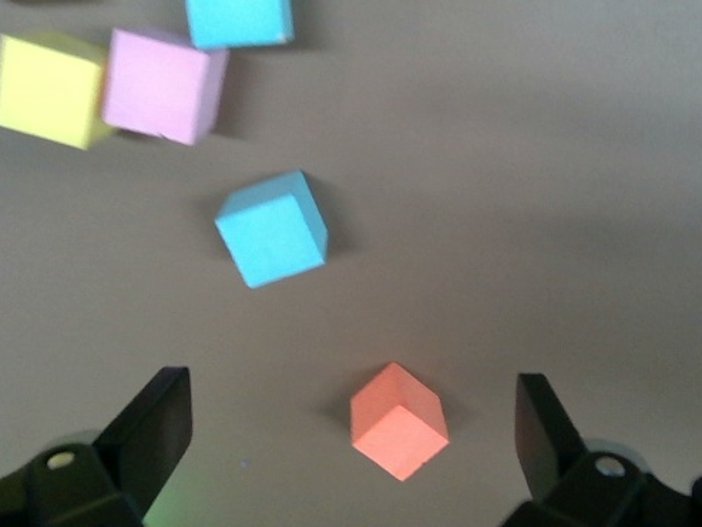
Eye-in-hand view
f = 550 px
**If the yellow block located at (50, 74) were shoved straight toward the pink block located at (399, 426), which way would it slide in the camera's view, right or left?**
Right.

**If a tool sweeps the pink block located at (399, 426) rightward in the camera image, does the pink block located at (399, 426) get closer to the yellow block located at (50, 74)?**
No.

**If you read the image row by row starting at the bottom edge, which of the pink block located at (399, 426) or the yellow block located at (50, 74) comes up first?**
The pink block.

